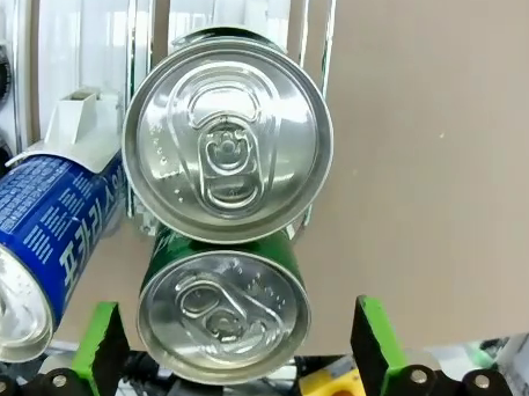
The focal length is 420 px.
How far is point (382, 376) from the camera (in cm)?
11.2
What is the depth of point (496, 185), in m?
0.270
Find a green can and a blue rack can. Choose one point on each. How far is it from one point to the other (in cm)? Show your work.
Green can: at (222, 313), depth ≈ 11.7 cm
Blue rack can: at (1, 270), depth ≈ 10.9 cm
Difference across the image ≈ 6.7 cm
Depth difference = 11.7 − 10.9 = 0.8 cm
Straight-line distance = √(difference across the image² + depth difference²) = √(6.7² + 0.8²) = 6.7 cm
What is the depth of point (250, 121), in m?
0.099
